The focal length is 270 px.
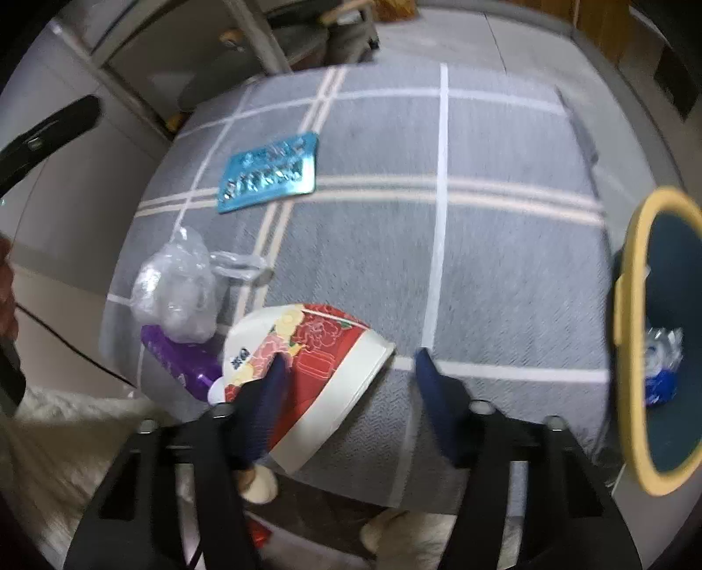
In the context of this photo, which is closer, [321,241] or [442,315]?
[442,315]

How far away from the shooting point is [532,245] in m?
0.149

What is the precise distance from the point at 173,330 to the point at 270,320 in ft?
0.246

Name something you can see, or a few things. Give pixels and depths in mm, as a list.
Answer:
- purple packet [180, 360]: 153 mm

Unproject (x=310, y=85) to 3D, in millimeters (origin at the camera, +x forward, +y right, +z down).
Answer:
(246, -48, -238)

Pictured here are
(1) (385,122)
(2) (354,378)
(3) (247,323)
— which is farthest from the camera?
(1) (385,122)

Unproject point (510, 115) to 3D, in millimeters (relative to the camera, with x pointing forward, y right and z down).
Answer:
(177, 145, -160)

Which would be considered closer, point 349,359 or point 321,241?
point 349,359

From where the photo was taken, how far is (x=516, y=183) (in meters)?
0.162

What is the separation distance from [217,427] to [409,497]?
0.422 ft

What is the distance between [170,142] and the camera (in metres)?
0.441

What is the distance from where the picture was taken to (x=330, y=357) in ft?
0.422

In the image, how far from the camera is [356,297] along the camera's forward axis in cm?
17.0

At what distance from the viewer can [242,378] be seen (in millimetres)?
134

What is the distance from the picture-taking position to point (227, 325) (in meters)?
0.187

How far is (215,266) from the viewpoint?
186 mm

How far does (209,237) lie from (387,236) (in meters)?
0.157

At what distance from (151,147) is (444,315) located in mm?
698
